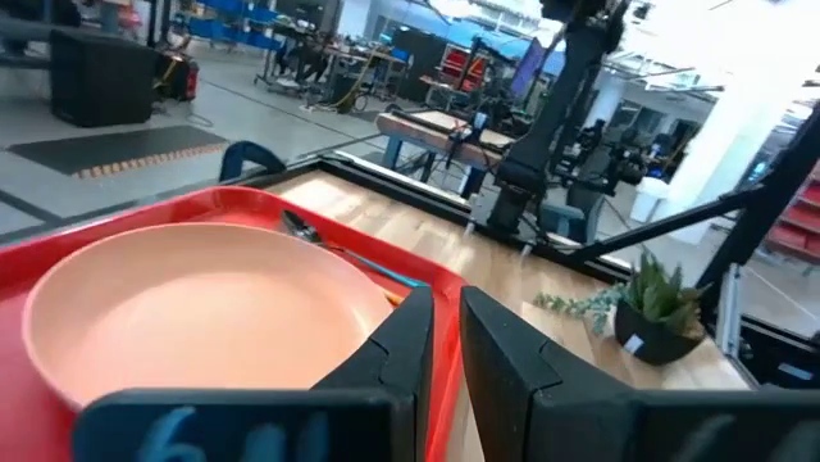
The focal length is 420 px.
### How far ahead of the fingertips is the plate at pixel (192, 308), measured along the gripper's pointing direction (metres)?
About 0.199 metres along the axis.

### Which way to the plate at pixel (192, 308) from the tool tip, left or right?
The answer is left.

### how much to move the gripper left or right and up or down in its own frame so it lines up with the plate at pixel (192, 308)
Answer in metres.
It's 0.191 metres left and 0.117 metres down in the gripper's frame.

